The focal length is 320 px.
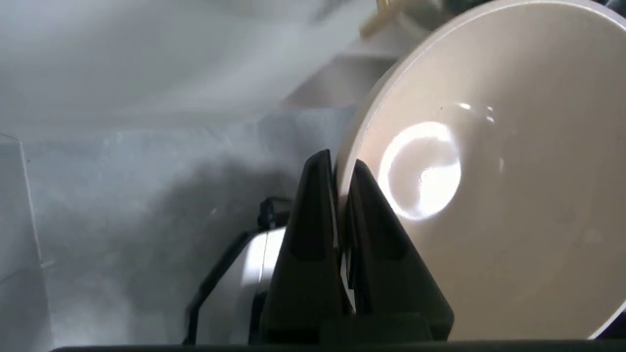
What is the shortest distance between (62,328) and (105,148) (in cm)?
35.5

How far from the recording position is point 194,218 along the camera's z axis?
701 millimetres

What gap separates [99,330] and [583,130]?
80.3cm

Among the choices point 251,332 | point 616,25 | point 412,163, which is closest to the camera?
point 616,25

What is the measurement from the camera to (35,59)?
23.4cm

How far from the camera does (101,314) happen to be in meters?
0.631

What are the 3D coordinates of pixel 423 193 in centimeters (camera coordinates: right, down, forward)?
(6.1, 0.7, 17.3)

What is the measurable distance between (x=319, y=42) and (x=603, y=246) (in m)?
0.269

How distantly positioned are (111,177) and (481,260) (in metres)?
0.675

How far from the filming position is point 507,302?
156mm

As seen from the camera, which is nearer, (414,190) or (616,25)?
(616,25)

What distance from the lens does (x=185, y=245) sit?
0.694m

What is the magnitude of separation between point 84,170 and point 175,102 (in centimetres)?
33.9

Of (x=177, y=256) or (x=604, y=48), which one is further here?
(x=177, y=256)

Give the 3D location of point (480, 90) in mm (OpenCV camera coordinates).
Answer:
(84, -44, 155)

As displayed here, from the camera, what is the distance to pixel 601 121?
0.459 ft

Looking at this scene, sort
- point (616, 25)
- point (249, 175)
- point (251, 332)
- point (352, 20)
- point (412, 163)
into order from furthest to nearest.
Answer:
point (249, 175), point (251, 332), point (352, 20), point (412, 163), point (616, 25)

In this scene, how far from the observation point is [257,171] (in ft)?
2.499

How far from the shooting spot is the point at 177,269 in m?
0.688

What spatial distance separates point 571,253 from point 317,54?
286 mm

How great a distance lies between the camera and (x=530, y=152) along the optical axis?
0.165 meters

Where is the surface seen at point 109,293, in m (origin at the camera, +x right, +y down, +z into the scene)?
(-0.407, 0.228, 0.636)

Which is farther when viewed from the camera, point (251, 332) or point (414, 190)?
point (251, 332)
